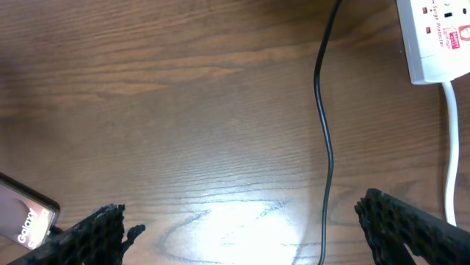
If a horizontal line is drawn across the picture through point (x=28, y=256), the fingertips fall above it.
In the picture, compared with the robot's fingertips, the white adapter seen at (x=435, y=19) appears higher.
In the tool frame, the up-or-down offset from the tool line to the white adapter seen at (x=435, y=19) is 0.075 m up.
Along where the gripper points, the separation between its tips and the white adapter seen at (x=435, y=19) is 0.221 m.
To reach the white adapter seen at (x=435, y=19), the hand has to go right.
